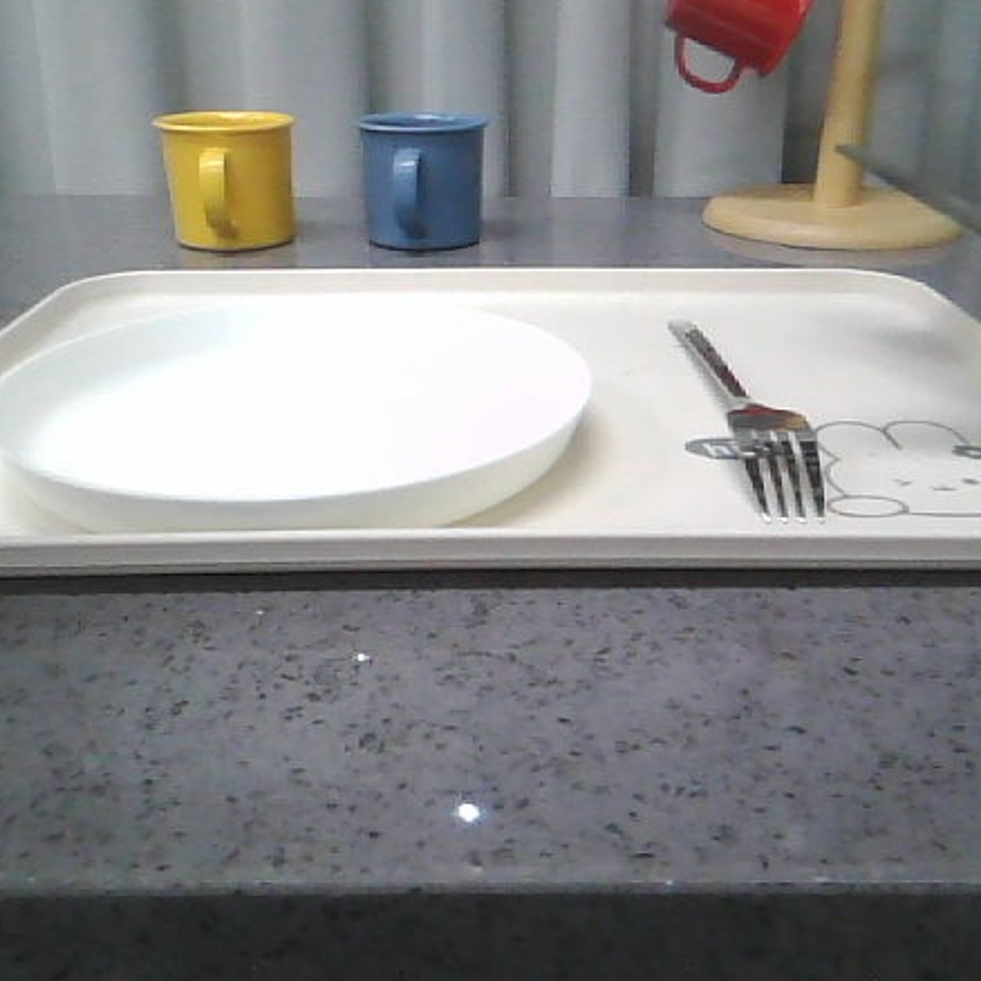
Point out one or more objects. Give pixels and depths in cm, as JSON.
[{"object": "white round plate", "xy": [83, 422], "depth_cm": 36.4}, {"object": "red enamel mug", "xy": [749, 5], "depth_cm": 60.8}, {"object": "yellow enamel mug", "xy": [229, 169], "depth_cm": 58.9}, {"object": "blue enamel mug", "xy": [422, 166], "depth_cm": 59.3}]
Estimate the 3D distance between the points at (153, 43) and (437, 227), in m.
0.296
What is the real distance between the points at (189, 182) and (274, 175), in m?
0.046
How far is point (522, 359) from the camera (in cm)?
39.5
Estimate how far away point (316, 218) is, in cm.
77.9
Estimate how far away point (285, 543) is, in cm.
26.5
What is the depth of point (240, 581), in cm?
27.3
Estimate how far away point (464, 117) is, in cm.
75.4
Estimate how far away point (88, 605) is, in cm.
26.8
